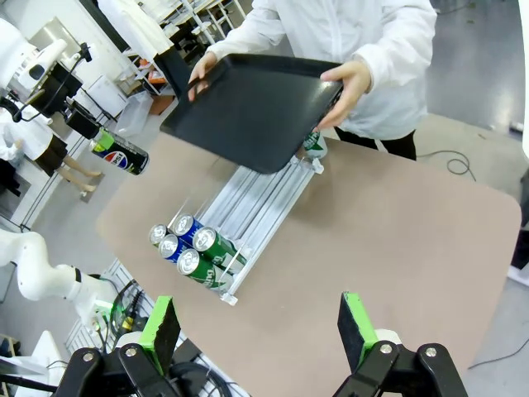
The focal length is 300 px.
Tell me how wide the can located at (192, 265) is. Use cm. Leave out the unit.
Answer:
4.6
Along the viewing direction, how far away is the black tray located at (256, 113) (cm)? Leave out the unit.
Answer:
56.9
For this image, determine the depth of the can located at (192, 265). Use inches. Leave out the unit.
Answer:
21.0
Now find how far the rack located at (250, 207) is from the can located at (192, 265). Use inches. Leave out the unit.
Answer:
9.5
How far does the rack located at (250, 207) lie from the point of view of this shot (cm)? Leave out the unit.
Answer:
72.8
